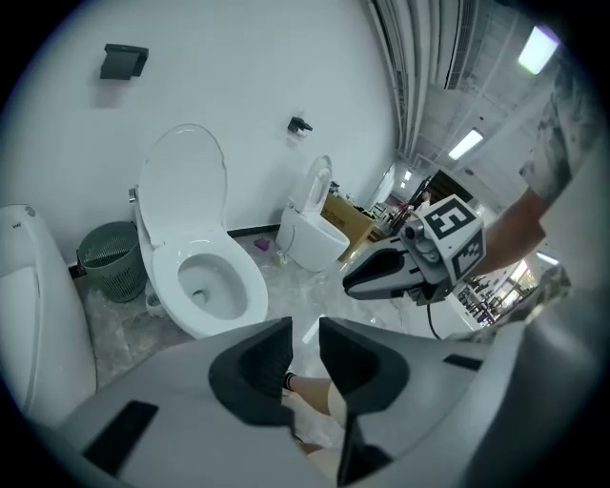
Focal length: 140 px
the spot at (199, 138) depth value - 396 millimetres
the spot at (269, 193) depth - 1298 millimetres
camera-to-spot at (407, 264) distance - 173 millimetres
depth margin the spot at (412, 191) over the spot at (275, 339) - 4406 millimetres
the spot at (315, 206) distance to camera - 1444 millimetres
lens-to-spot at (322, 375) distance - 700 millimetres
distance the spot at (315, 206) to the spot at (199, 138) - 1167 millimetres
